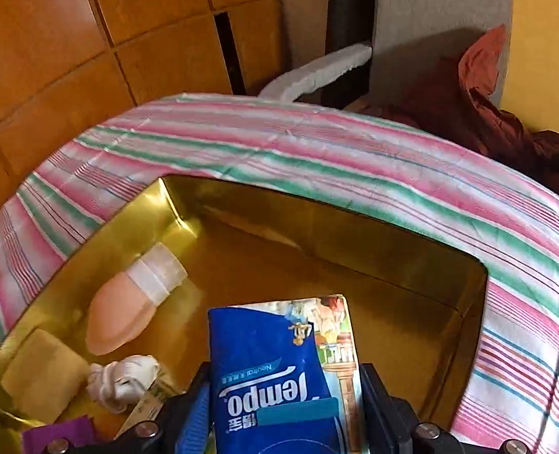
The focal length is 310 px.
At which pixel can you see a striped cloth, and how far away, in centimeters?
(542, 288), 17.8 centimeters

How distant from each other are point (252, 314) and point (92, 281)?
204 millimetres

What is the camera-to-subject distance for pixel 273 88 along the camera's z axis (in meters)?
0.598

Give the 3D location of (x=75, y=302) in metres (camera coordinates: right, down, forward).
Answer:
(-0.180, 0.058, 0.227)

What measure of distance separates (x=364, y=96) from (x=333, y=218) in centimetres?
82.8

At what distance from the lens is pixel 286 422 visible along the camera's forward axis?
8.4cm

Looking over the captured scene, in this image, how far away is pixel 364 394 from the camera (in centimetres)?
8.9

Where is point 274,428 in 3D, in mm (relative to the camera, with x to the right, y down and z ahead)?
(-2, 62, 83)

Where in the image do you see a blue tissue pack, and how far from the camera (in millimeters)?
[283, 400], 88 millimeters

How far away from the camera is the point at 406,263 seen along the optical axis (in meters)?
0.186

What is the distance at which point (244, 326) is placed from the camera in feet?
0.347

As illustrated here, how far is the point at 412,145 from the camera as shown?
0.332 metres

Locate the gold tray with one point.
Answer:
(466, 334)

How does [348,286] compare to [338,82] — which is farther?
[338,82]

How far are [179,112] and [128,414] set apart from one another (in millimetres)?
520

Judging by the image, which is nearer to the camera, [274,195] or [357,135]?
[274,195]

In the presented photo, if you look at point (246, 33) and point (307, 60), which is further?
point (307, 60)

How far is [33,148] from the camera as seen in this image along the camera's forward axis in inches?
23.41

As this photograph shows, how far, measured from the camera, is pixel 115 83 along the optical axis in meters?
0.734

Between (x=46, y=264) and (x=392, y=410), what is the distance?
39.6cm

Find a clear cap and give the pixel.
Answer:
(159,272)
